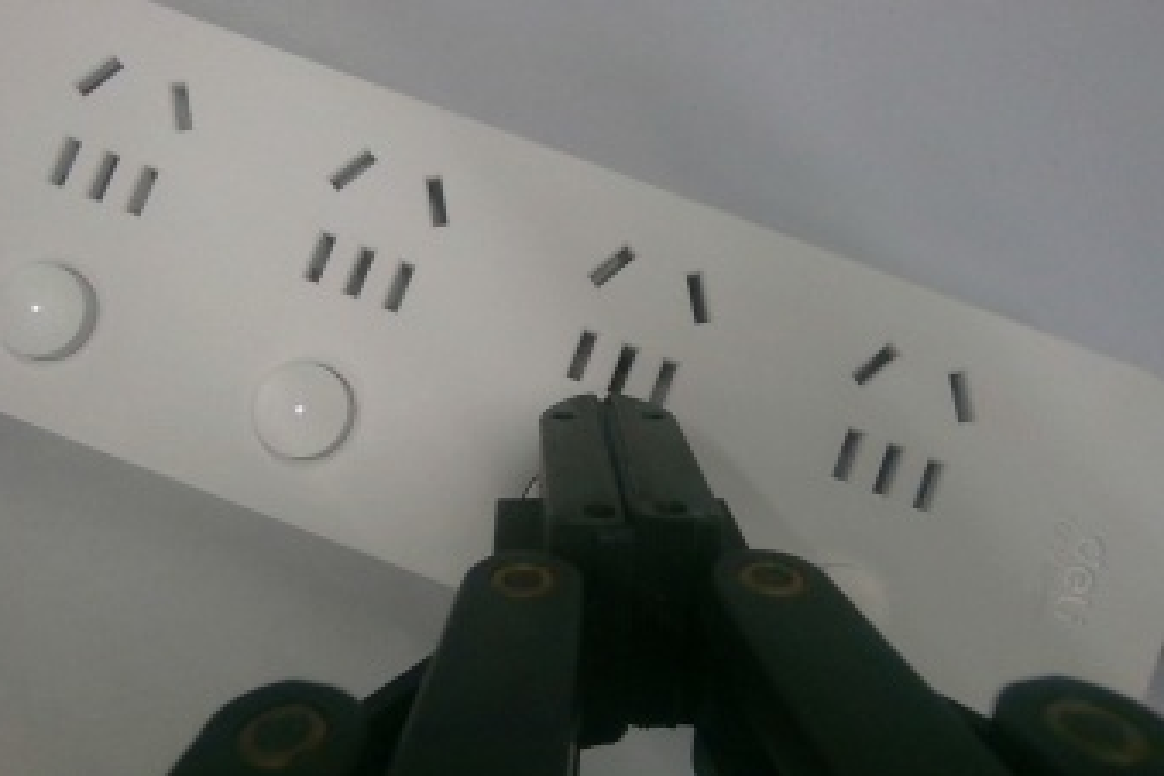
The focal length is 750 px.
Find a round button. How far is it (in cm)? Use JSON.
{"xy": [303, 410], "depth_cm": 11.0}
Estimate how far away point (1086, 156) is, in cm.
14.6
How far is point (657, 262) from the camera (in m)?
0.112
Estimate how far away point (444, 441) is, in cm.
11.1
